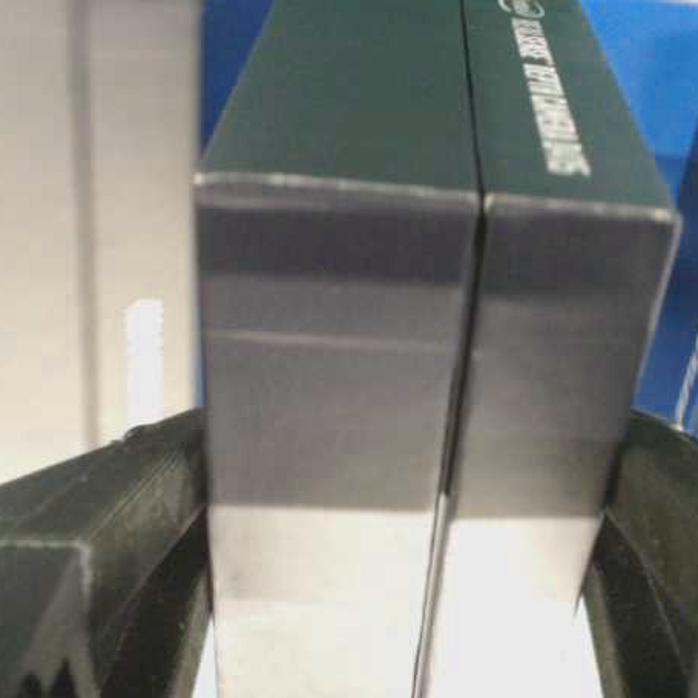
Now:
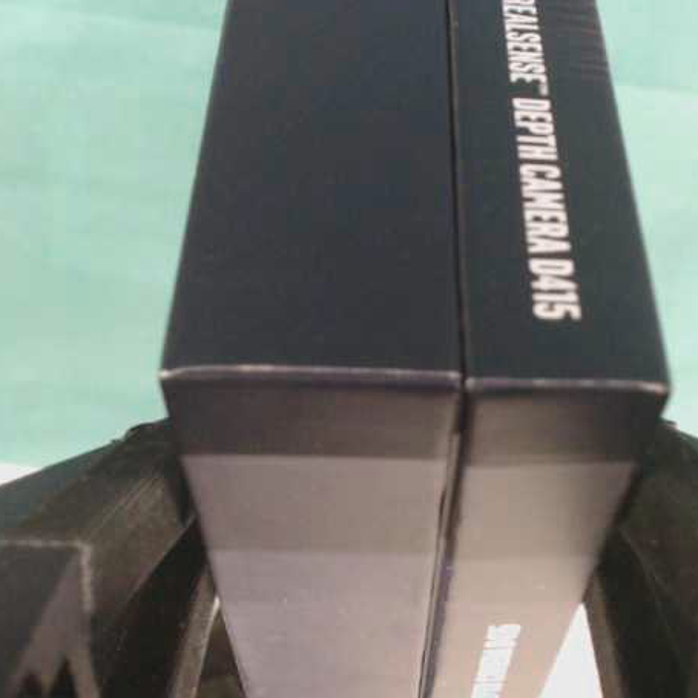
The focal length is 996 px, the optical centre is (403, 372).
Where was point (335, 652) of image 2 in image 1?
out of view
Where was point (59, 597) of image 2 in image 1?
on the gripper
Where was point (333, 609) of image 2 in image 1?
out of view
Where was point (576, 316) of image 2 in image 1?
moved
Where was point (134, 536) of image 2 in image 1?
on the gripper
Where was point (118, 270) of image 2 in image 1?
out of view
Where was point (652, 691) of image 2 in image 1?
on the gripper
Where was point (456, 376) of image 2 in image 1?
moved
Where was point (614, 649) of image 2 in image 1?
on the gripper
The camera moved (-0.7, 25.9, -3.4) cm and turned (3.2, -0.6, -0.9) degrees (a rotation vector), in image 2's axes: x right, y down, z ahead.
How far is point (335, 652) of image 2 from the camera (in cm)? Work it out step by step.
Same point in image 1: out of view, so can't triangulate
Depth by eye ≈ 14.4 cm
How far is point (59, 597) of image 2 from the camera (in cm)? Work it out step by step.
Same point in image 1: it moves with the camera, so can't triangulate
Depth by eye ≈ 9.2 cm
